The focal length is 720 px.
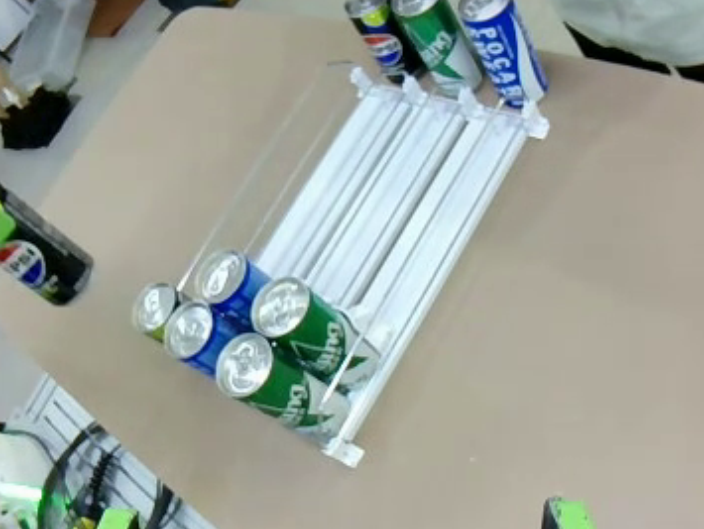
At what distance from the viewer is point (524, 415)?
572 mm

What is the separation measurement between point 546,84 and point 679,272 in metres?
0.252

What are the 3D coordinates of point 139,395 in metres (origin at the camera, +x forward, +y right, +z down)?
(0.786, -0.240, 0.147)

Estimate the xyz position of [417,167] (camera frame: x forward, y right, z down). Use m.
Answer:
(0.739, 0.067, -0.100)

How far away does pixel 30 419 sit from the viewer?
42.43 inches

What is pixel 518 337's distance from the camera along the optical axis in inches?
23.84

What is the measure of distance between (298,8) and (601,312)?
2.232m

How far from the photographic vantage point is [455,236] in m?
0.675

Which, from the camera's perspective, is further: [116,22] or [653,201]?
[116,22]

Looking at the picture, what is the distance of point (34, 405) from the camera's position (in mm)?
1093

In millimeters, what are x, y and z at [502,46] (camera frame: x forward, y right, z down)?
(647, 140, -205)

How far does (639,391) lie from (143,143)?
2.515 feet

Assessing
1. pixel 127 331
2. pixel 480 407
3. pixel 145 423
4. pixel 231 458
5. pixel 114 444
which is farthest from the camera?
pixel 114 444

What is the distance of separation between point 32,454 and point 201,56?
0.651 m

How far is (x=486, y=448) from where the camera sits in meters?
0.573

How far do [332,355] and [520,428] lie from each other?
0.165 m

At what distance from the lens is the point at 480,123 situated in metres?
0.724

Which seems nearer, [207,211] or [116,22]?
[207,211]

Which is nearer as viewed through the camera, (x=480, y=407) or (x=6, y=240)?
(x=6, y=240)

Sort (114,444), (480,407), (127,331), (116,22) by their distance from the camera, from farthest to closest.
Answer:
1. (116,22)
2. (114,444)
3. (127,331)
4. (480,407)

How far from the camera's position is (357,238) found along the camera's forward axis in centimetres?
73.0

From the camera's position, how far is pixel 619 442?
523mm

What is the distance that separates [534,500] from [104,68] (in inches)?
116.51
